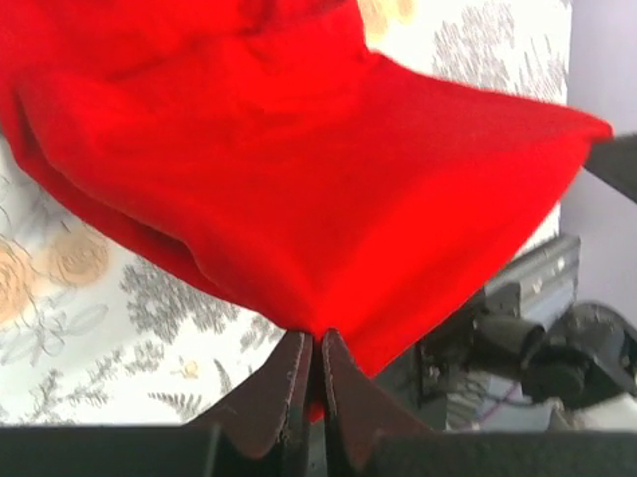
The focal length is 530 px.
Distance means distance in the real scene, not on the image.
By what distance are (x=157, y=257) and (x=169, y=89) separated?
8.8 cm

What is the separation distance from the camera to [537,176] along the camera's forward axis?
0.235 metres

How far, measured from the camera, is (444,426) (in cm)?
51.9

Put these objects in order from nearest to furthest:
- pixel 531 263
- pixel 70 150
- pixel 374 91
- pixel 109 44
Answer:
pixel 70 150, pixel 109 44, pixel 374 91, pixel 531 263

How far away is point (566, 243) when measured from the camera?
2.303ft

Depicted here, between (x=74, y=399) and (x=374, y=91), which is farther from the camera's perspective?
(x=374, y=91)

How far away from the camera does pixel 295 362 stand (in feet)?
0.359

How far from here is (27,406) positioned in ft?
0.755

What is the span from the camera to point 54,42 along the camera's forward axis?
0.724 feet

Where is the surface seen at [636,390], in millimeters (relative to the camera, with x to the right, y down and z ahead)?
(254, 122, 409)

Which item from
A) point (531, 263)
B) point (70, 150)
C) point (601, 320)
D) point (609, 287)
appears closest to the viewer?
point (70, 150)

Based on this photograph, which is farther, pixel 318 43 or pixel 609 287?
pixel 609 287

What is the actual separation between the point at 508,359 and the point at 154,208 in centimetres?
39.2

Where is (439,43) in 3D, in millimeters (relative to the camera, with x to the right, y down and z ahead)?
(97, -156, 431)

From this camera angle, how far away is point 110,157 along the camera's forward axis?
206 mm

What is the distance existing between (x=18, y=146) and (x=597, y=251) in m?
0.703

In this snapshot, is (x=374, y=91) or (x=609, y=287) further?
(x=609, y=287)

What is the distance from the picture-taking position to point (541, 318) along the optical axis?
2.193ft

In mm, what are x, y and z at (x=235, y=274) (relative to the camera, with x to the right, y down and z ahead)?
(-25, 11, 156)

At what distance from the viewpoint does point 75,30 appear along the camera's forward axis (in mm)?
226

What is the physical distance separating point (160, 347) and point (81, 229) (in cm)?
7.6

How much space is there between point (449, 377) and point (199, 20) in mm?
386

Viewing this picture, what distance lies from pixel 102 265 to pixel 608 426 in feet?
1.352
